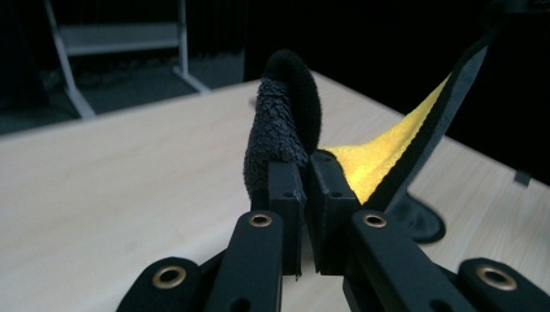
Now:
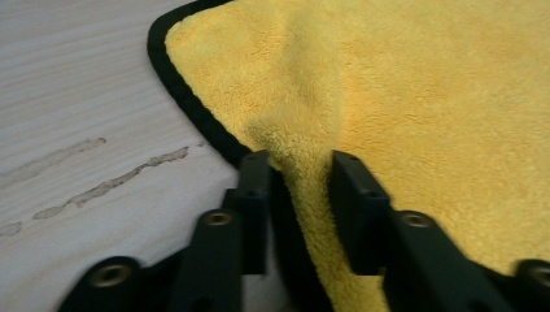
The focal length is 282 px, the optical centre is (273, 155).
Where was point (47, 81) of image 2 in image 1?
[48, 292]
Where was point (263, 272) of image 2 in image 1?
on the gripper
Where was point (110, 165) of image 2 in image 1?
out of view
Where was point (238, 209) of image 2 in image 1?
on the gripper
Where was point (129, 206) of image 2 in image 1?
out of view
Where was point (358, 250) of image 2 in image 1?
on the gripper
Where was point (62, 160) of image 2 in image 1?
out of view
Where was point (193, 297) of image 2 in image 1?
on the gripper
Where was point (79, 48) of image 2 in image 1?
[69, 263]
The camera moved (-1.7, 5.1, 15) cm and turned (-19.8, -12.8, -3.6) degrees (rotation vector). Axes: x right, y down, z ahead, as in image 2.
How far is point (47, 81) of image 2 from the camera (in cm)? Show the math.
In image 1: (48, 292)
Lens distortion: small
Without the rotation = (48, 292) rotated by (19.8, 12.8, 3.6) degrees = (146, 166)
Parallax in x = 146 - 47 = 99 px
Pixels from centre = 146 - 273 = -127 px
Depth = (focal length * move right - pixels from centre * move ahead) / parallax = (282 * (-1.7) - (-127) * 15) / 99 = (-479.4 - (-1905)) / 99 = 1425.6 / 99 = 14.4 cm
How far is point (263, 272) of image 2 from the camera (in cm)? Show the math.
In image 1: it moves with the camera, so can't triangulate
Estimated depth: about 7.8 cm
